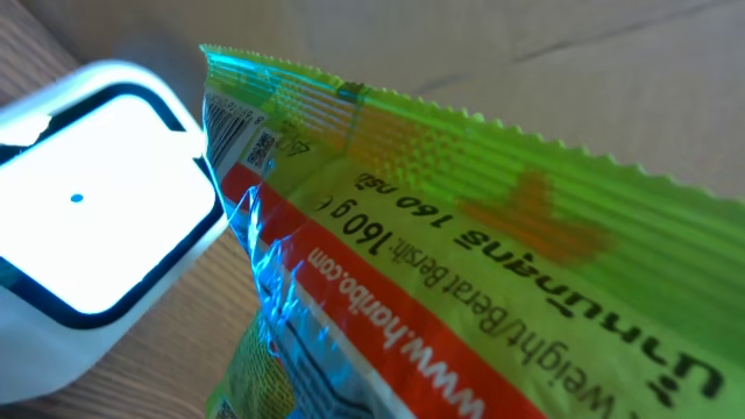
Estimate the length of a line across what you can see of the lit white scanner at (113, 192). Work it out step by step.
Actual size ~ 10.0 cm
Edges: (113, 61), (113, 345)
Size in the image = 345 - 61 = 284 px
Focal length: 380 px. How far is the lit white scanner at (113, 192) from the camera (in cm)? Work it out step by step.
Distance from the camera = focal length * actual size / size in the image = 380 * 10.0 / 284 = 13.4 cm
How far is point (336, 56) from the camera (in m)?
0.213
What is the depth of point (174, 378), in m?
0.218
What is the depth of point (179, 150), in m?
0.147
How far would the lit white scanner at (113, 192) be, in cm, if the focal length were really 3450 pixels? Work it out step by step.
Distance from the camera = focal length * actual size / size in the image = 3450 * 10.0 / 284 = 121.5 cm
